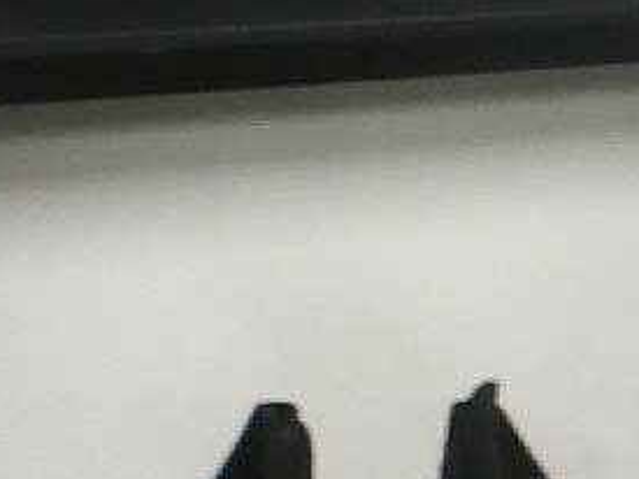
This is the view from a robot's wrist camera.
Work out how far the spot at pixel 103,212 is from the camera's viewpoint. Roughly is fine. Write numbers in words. Four hundred fifty-three millimetres.
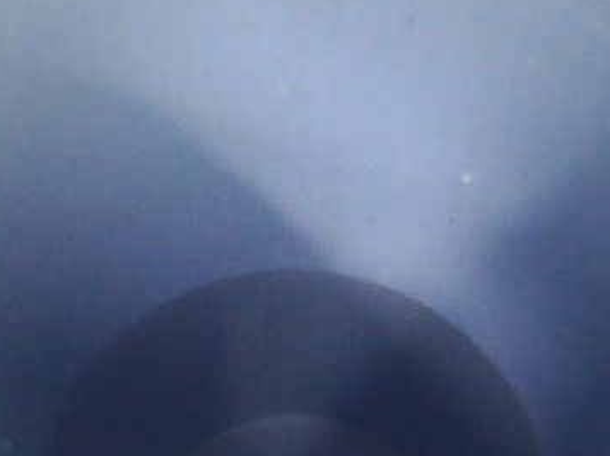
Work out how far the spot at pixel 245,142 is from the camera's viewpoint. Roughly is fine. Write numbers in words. One hundred fifteen millimetres.
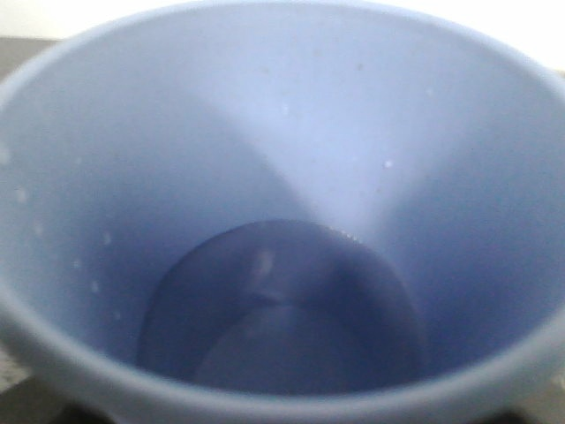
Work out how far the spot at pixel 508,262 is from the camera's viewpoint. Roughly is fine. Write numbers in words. Eighty-six millimetres.
